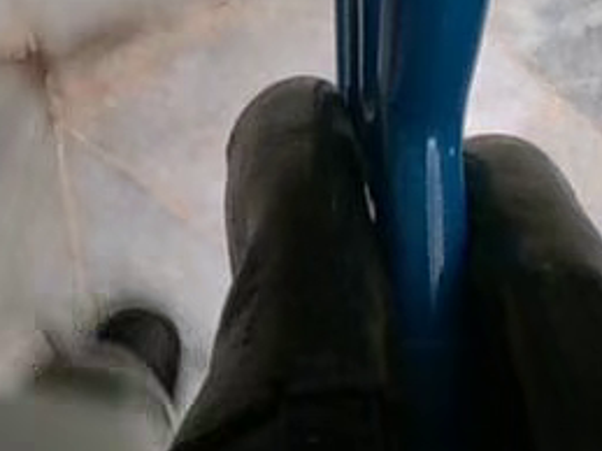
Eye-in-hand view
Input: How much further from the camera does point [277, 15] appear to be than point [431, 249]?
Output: around 22.6 in
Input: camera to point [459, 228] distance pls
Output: around 2.8 in
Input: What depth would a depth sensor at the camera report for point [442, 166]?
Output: around 2.8 in
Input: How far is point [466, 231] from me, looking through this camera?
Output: around 2.9 in
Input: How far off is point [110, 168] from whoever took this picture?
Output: around 25.0 in
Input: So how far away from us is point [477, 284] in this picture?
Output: around 2.8 in
